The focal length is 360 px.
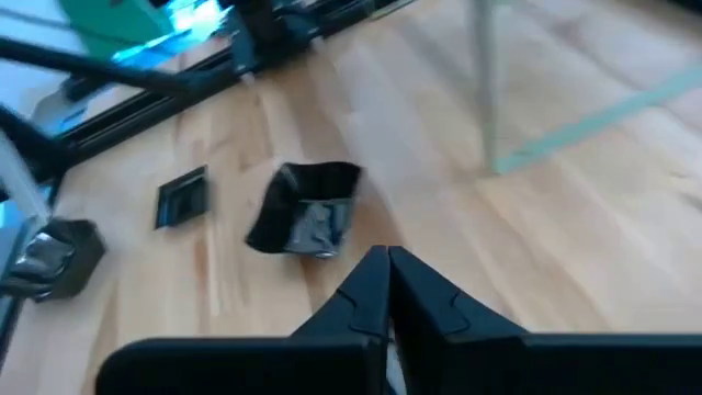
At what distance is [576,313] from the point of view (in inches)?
8.49

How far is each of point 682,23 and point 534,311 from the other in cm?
29.9

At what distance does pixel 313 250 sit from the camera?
29.1 cm

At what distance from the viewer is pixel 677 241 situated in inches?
8.65

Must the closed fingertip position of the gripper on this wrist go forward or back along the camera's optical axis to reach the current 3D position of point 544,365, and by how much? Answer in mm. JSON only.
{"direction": "back", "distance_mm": 74}

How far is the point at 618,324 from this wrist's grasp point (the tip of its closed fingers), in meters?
0.181

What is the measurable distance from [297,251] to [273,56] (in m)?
0.307

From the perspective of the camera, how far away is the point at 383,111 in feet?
1.218

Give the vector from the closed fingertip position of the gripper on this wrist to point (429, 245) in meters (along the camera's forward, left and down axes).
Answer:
(0.163, -0.044, 0.018)

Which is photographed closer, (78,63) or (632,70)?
(632,70)

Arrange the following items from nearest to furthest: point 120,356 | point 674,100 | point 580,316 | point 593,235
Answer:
point 120,356 < point 580,316 < point 593,235 < point 674,100

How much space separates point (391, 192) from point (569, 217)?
13.7 cm

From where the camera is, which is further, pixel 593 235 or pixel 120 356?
pixel 593 235

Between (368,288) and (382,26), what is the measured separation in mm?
458

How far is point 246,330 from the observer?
27.9 cm

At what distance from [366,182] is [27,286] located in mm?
352

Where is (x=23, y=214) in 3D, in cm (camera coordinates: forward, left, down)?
(44.9, 42.9, 2.2)

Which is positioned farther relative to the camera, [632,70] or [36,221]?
[36,221]

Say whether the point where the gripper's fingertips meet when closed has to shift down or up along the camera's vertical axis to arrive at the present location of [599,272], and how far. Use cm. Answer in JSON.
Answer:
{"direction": "down", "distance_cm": 3.0}

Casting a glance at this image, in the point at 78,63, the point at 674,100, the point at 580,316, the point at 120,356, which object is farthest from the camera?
the point at 78,63

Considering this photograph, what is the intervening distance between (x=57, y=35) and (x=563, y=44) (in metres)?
3.236

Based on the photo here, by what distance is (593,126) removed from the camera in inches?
11.14

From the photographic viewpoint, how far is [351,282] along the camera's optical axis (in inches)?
3.07

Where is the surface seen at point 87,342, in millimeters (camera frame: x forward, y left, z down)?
(324, 250, 134)

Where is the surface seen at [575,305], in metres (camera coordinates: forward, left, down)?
(0.218, -0.135, 0.067)

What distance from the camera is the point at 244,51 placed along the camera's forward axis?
486 millimetres

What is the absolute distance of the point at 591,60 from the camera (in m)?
0.321
